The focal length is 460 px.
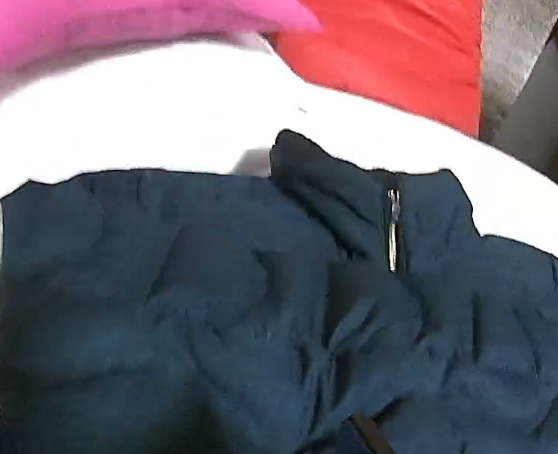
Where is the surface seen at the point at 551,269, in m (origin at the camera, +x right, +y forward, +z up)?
(0.259, 0.377, -0.028)

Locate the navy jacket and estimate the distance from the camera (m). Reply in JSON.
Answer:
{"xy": [248, 351], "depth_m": 0.199}

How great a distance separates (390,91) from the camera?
2.167ft

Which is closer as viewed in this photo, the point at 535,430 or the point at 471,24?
the point at 535,430

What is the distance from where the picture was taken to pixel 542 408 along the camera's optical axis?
22.2 centimetres

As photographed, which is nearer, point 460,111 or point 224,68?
point 224,68

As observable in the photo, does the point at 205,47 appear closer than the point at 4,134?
No

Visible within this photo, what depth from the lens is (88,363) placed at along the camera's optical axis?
17.2 cm

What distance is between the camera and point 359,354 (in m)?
0.207

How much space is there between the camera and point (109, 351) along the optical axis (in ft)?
0.584

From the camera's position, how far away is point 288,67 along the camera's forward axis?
57.0cm

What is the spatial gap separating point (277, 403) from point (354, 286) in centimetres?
8.3

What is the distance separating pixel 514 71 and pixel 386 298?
0.875 metres

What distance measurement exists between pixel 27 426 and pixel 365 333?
0.159 meters

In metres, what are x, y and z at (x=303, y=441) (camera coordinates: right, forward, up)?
(0.013, 0.181, -0.089)

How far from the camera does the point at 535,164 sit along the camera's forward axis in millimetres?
1027

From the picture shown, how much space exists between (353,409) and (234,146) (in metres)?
0.292

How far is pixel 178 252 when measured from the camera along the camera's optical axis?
238mm
